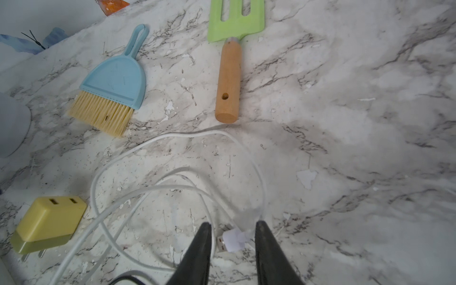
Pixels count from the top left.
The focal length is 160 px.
the white USB plug at pixel (232, 241) distance from fingertips (mm)	47
